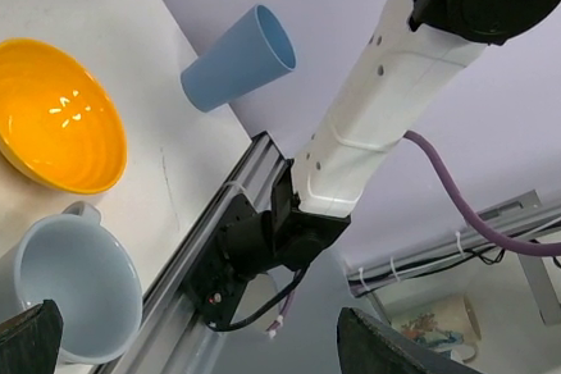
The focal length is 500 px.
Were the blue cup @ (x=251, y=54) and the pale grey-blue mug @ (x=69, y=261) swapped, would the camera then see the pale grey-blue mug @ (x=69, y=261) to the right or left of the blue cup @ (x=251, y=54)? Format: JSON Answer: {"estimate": "right"}
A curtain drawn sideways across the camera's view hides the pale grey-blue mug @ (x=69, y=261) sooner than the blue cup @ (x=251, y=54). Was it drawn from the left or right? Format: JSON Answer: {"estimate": "left"}
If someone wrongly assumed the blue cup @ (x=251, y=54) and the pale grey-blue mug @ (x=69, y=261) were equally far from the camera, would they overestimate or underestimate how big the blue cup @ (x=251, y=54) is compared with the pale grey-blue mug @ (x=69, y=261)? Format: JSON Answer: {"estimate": "underestimate"}
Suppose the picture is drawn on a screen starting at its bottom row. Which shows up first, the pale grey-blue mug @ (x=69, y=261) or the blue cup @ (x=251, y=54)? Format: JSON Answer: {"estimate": "the pale grey-blue mug"}
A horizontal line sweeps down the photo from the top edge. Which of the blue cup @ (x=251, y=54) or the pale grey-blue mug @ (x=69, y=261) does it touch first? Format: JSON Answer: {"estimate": "the blue cup"}
